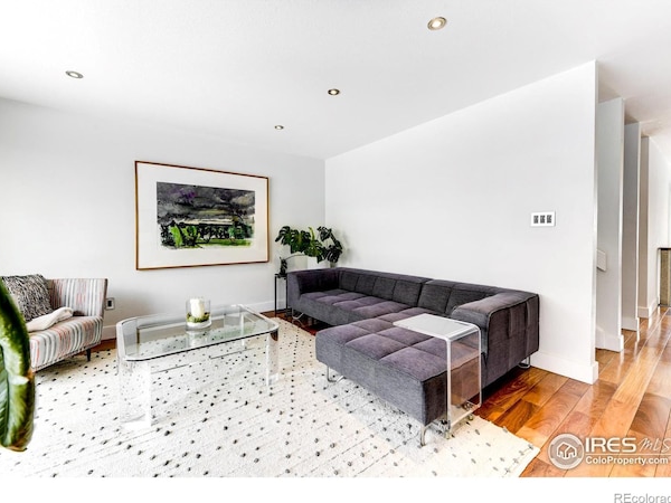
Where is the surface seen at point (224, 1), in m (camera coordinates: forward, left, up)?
(1.64, 0.61, 1.37)

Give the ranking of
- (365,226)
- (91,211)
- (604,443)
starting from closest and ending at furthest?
(604,443) < (91,211) < (365,226)

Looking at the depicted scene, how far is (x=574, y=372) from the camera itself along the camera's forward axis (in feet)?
7.98

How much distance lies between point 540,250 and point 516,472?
1772 millimetres

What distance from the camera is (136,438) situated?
1698 mm

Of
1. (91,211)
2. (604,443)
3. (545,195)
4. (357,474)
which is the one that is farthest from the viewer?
(91,211)

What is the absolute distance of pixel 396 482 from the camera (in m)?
0.65

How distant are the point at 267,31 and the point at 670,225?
8.15 m

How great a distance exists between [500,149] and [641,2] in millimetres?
1208

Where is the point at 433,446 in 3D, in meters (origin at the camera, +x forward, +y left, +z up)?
(1.65, -0.53, -1.05)

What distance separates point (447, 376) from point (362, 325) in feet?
2.76

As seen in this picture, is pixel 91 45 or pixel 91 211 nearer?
pixel 91 45

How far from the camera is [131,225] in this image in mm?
3437

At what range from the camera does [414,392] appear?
166 cm

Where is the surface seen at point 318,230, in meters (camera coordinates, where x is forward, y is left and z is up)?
(4.84, 0.28, 0.33)

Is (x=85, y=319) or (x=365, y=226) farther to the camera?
(x=365, y=226)

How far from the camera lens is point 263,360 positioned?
9.01ft

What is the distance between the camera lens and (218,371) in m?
2.54

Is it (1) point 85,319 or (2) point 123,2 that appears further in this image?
(1) point 85,319

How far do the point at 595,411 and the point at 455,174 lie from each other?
2.24 meters

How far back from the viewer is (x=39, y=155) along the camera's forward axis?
2934 mm

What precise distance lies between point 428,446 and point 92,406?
218 centimetres

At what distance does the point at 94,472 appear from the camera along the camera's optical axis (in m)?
1.46
